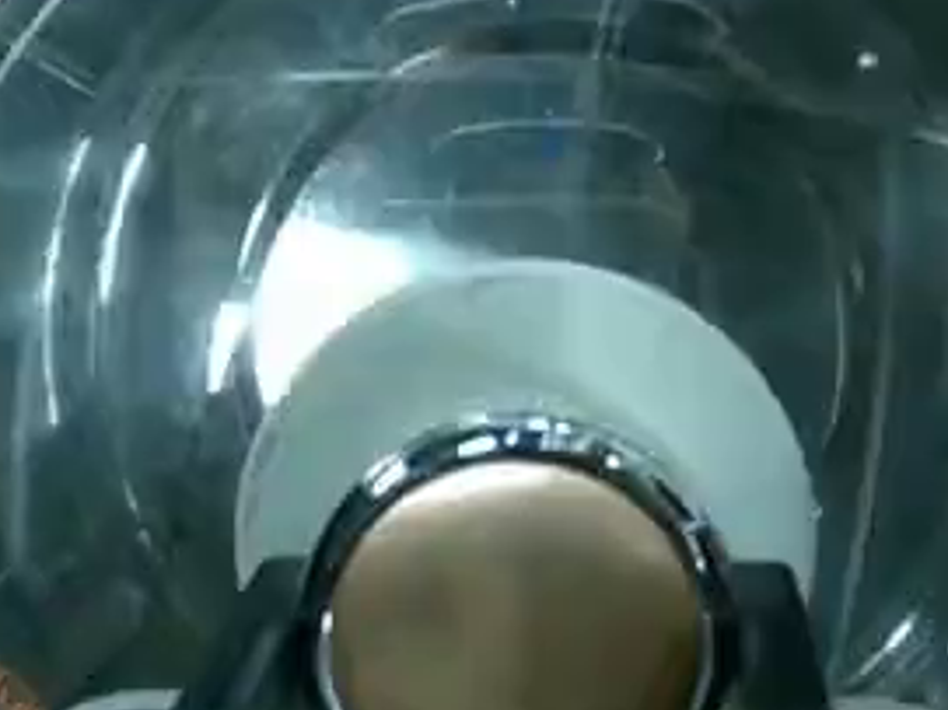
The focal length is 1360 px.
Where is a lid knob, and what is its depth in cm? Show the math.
Position in the image: (519, 599)
Edge pixels: (323, 643), (708, 643)
Apparent size = 708 - 323 = 385 px
True size ≈ 3.7 cm
Distance from the camera = focal length · true size / apparent size = 1360 · 3.7 / 385 = 13.1 cm
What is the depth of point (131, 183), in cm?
19.3
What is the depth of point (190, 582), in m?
0.20
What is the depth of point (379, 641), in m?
0.13
